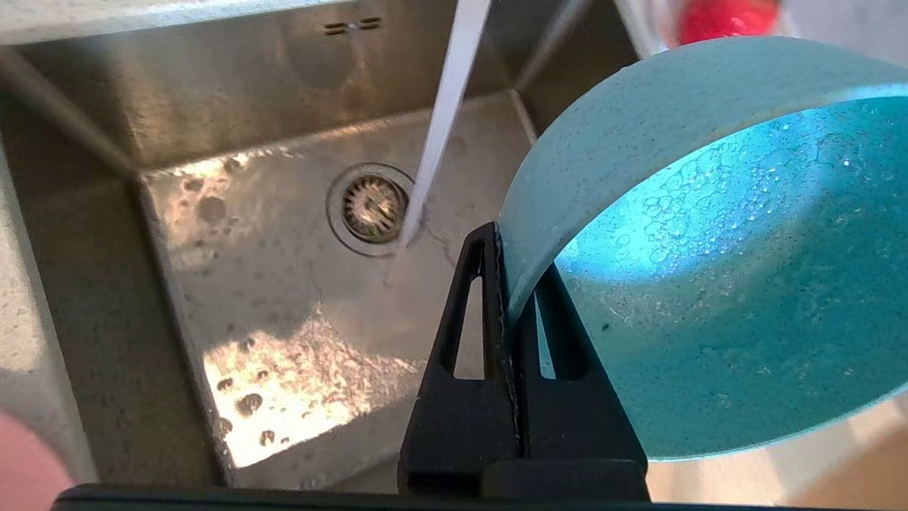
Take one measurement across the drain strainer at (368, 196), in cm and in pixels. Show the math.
Actual size ≈ 11.1 cm
Edges: (354, 251), (377, 163)
Size in pixels = √((377 − 354)² + (251 − 163)²) = 91 px
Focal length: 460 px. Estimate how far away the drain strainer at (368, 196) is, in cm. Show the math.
Depth = focal length × actual size ÷ size in pixels = 460 × 11.1 ÷ 91 = 56.1 cm
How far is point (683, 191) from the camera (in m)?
0.146
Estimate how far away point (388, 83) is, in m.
0.491
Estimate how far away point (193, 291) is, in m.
0.481
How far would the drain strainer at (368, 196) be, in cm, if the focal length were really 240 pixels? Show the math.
Depth = focal length × actual size ÷ size in pixels = 240 × 11.1 ÷ 91 = 29.3 cm
